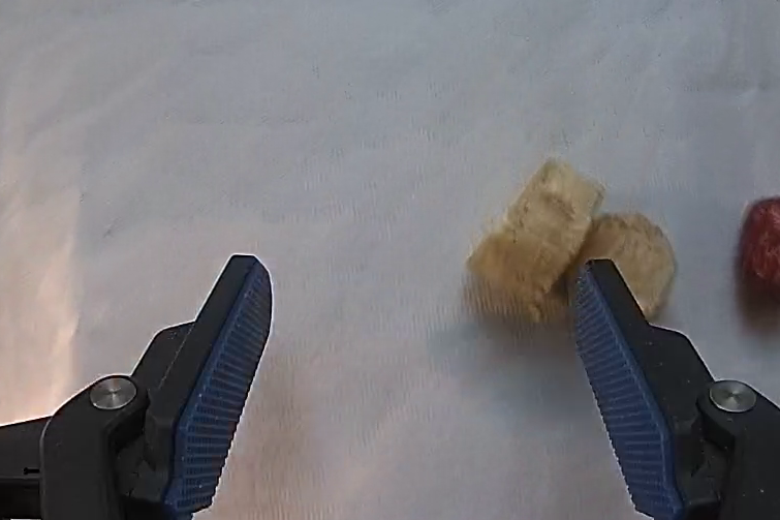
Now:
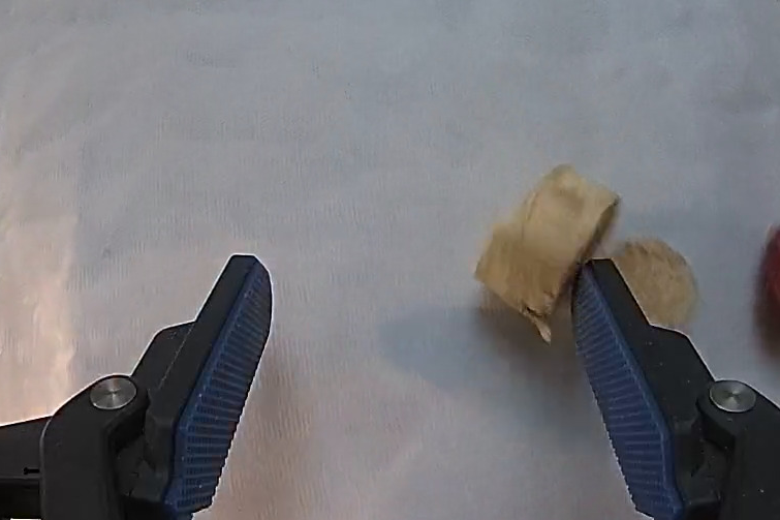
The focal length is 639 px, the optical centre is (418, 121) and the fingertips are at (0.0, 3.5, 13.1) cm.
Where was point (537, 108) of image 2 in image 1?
[523, 91]
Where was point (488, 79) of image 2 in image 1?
[476, 65]
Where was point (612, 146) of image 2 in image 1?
[595, 125]
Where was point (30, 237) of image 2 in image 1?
[36, 217]
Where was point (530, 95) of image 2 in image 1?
[516, 79]
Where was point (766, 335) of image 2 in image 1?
[745, 307]
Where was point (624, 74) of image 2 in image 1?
[607, 58]
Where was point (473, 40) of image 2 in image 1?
[464, 31]
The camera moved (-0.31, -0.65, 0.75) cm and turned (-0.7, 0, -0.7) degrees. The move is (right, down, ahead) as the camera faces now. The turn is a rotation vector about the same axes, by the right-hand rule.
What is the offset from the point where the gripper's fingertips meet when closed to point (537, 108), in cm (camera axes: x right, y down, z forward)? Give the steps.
In image 1: (523, 91)
Lens distortion: small
Corrected for the turn = (523, 91) rotated by (0.7, 0, 0.7) degrees = (523, 84)
Disparity in y = 84 − 108 = -24 px
Pixels from centre = 84 − 121 = -37 px
Depth = (focal length × move down − pixels from centre × move ahead) / disparity = (639 × (-0.65) − (-37) × 0.75) / (-24) = (-415.35 − (-27.75)) / (-24) = -387.6 / (-24) = 16.2 cm
Right of the camera = (x − centre x) × depth / focal length = (537 − 418) × 16.2 / 639 = 3.0 cm
Down from the camera = (y − centre y) × depth / focal length = (108 − 121) × 16.2 / 639 = -0.3 cm
Offset = (right, down, depth) − fingertips = (3.0, -0.3, 16.2) − (0.0, 3.5, 13.1) = (3.0, -3.8, 3.1) cm
If I closed now, would that point be between the fingertips? no
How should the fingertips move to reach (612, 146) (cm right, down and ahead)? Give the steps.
In image 1: (595, 125)
Lens distortion: small
Corrected for the turn = (595, 125) rotated by (0.7, 0, 0.7) degrees = (595, 119)
Disparity in y = 119 − 146 = -27 px
Pixels from centre = 119 − 121 = -2 px
Depth = (focal length × move down − pixels from centre × move ahead) / disparity = (639 × (-0.65) − (-2) × 0.75) / (-27) = (-415.35 − (-1.5)) / (-27) = -413.85 / (-27) = 15.3 cm
Right of the camera ≈ 4.8 cm
Down from the camera ≈ 0.6 cm
Offset = (right, down, depth) − fingertips = (4.8, 0.6, 15.3) − (0.0, 3.5, 13.1) = (4.8, -2.9, 2.2) cm
If I closed now, would that point be between the fingertips? no
